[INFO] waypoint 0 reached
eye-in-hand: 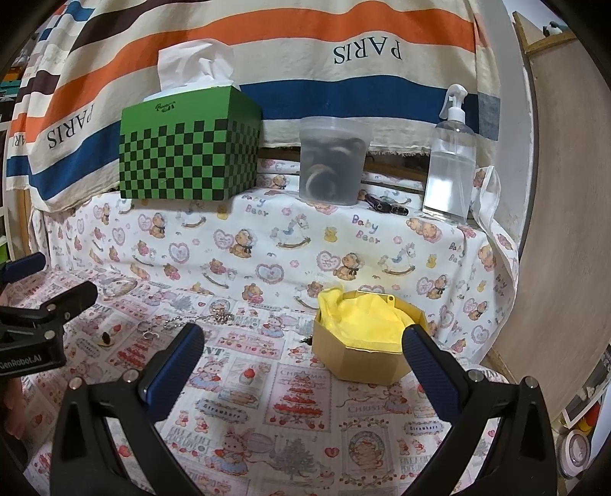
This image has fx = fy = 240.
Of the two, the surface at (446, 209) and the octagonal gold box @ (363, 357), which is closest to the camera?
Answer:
octagonal gold box @ (363, 357)
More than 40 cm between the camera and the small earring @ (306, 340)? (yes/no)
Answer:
No
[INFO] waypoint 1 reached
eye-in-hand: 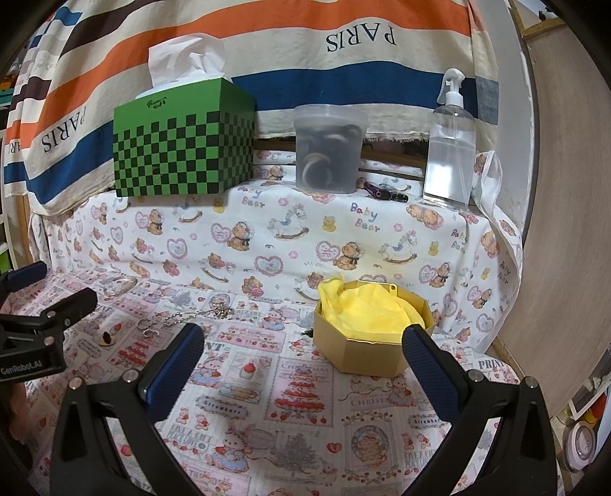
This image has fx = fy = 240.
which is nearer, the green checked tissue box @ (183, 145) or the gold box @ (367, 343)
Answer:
gold box
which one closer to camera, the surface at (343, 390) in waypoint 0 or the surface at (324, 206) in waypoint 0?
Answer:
surface at (343, 390) in waypoint 0
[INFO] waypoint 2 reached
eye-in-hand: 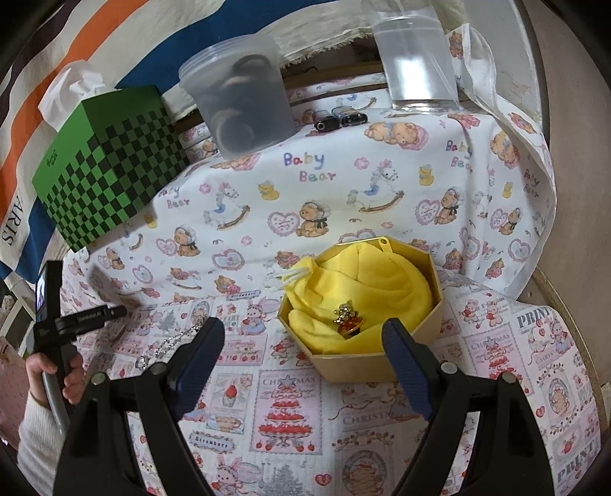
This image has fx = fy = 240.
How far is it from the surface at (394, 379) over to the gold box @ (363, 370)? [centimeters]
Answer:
2.9
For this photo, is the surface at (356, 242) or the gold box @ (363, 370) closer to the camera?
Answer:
gold box @ (363, 370)
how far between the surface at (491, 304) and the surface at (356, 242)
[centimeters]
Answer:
14.6
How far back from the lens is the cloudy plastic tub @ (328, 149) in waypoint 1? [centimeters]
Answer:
24.7
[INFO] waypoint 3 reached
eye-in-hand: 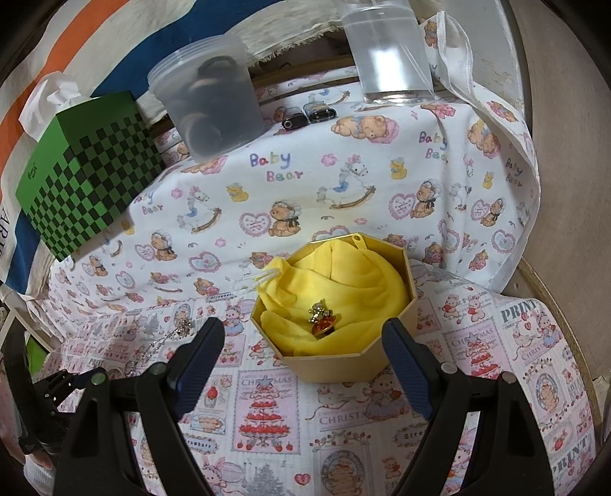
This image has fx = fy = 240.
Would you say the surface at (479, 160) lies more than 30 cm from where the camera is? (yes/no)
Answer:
No
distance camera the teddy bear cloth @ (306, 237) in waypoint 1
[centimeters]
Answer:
27.4
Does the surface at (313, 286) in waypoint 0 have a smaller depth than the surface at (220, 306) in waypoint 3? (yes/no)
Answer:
No
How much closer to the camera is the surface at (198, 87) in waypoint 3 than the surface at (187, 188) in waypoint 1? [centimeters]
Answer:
10.1
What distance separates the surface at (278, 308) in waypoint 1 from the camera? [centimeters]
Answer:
29.0
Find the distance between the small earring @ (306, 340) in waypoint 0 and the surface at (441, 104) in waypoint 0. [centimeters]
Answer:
39.5
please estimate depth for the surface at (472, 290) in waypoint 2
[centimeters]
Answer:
18.1
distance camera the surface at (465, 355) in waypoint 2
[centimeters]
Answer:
14.1
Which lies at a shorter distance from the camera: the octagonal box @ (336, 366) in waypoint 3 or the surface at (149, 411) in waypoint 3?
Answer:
surface at (149, 411) in waypoint 3
